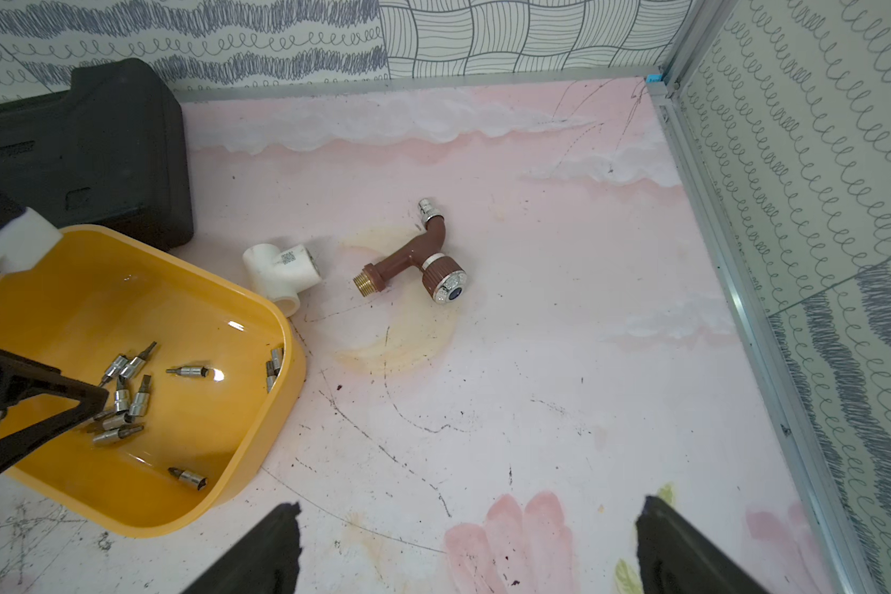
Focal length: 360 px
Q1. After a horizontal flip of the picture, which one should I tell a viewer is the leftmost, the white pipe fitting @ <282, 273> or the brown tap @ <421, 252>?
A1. The brown tap.

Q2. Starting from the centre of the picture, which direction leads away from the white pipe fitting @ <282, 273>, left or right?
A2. Right.

